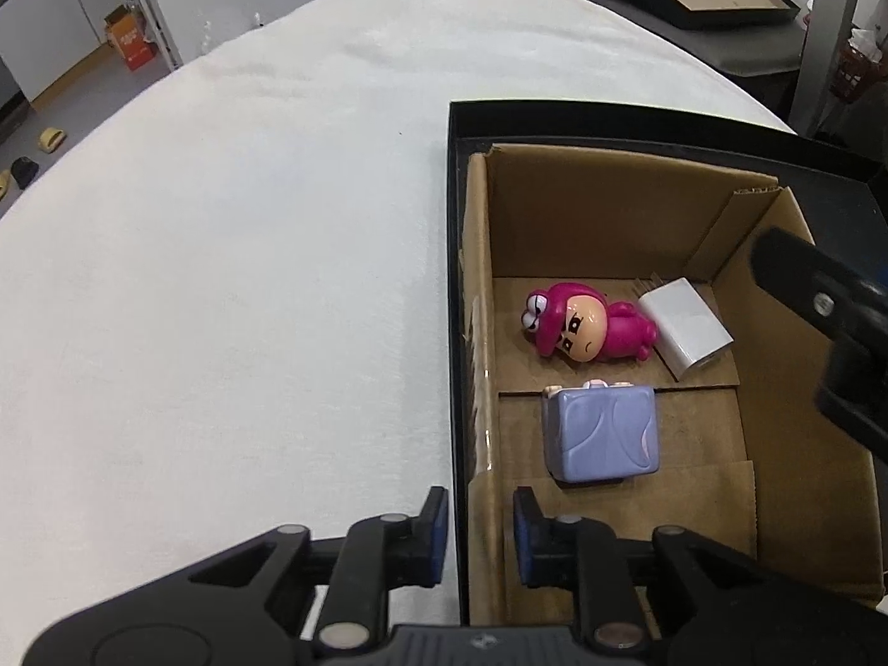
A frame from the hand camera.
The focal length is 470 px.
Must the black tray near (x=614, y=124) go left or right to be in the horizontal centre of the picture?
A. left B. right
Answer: A
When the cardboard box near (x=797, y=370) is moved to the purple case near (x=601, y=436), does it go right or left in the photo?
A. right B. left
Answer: B
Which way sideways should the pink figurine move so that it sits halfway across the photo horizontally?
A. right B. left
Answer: B
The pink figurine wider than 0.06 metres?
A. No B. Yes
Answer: A
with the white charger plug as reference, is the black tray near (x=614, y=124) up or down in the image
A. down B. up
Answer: B
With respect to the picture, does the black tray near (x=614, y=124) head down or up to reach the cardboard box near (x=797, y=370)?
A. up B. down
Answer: B
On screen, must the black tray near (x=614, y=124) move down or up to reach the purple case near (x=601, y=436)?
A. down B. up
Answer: A
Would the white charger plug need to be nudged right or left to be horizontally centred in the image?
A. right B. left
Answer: B
